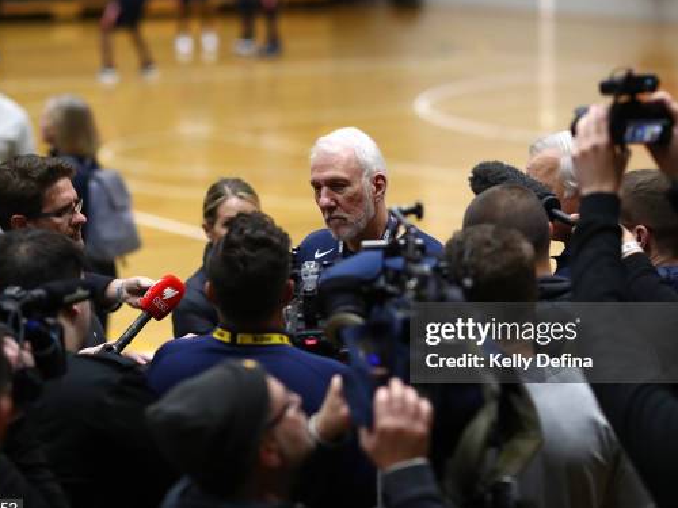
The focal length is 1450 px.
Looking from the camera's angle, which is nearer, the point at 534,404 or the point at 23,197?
the point at 534,404

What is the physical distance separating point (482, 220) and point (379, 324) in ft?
3.84

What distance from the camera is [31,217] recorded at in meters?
5.87

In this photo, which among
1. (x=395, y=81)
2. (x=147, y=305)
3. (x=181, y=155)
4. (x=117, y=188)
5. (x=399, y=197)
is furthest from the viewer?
(x=395, y=81)

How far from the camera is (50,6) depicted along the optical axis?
29222mm

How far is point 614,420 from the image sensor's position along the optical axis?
364 centimetres

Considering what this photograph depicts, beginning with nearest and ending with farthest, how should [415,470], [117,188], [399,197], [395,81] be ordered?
[415,470] → [117,188] → [399,197] → [395,81]

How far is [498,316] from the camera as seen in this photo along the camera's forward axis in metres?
3.94

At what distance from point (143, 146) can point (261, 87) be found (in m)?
4.55

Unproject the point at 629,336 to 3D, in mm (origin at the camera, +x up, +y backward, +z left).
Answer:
(-215, -3772, -756)

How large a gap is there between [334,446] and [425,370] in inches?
11.7

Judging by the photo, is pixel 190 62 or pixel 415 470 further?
pixel 190 62

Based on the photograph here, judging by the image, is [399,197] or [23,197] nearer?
[23,197]

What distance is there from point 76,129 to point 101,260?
90 cm

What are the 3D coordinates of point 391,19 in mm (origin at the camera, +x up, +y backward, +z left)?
(4710, -29101, -1048)

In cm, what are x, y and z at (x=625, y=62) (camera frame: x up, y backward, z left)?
(288, -2188, -433)

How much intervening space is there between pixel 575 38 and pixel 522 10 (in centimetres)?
446

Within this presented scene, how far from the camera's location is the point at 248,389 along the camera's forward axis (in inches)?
135

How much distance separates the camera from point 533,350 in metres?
4.12

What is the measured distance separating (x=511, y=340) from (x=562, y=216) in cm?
90

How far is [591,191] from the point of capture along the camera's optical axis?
3730 mm

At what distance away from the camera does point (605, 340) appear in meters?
3.76

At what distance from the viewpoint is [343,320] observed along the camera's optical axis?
146 inches
